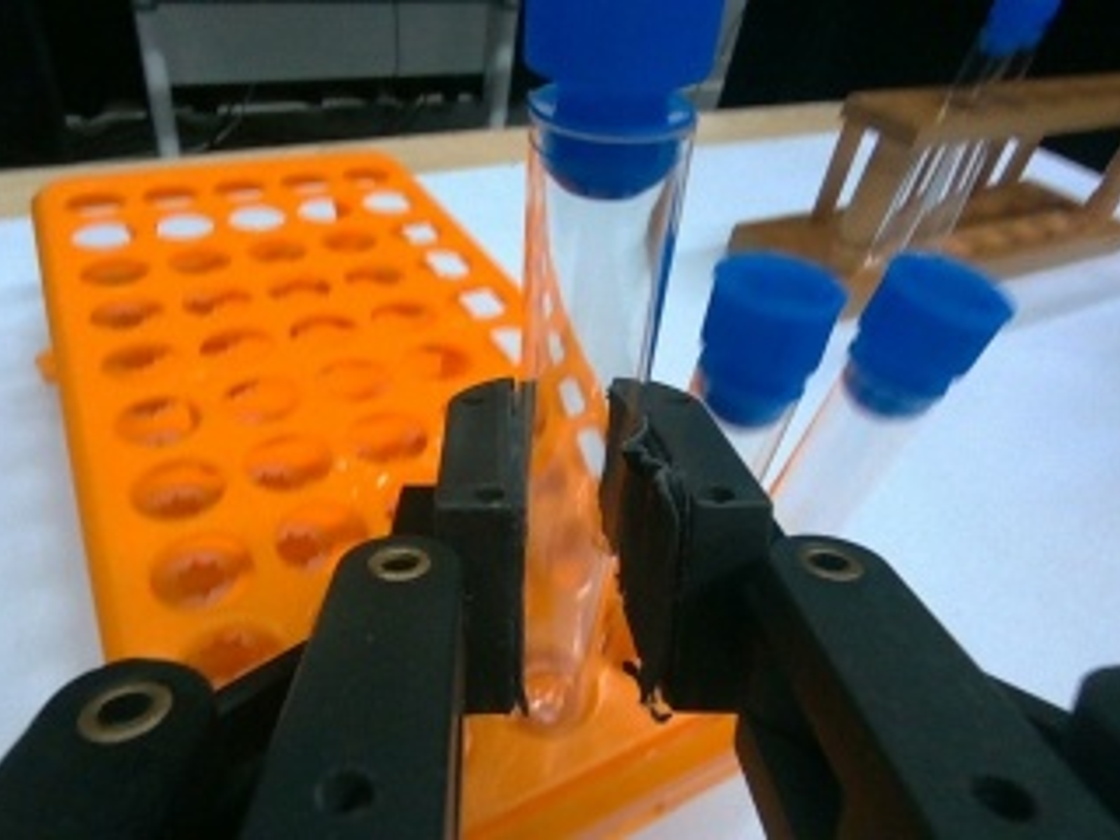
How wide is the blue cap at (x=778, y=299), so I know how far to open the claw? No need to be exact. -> 14 mm
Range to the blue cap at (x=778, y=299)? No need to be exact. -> 90 mm
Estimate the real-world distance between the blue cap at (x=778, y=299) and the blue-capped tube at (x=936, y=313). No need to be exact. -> 21 mm
